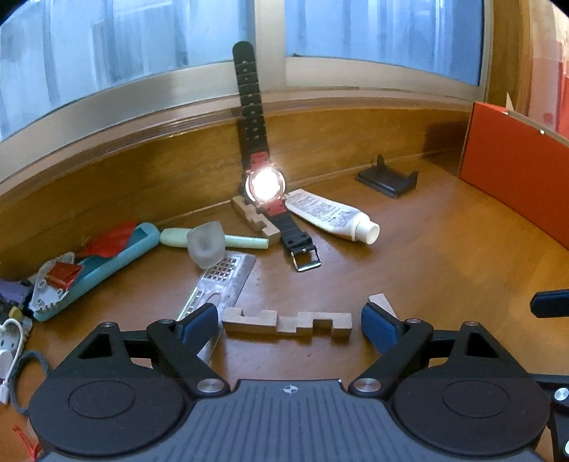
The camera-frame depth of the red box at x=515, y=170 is 25 centimetres.
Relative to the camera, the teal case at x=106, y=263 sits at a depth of 18 centimetres.
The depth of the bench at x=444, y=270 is 19 centimetres.
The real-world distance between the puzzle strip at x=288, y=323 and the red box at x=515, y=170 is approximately 34 centimetres.
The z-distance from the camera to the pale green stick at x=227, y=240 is 21 centimetres.
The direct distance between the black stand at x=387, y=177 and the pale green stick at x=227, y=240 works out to 20 centimetres.
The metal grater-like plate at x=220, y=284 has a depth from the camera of 18 centimetres.
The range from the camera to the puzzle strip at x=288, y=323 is 16 centimetres.
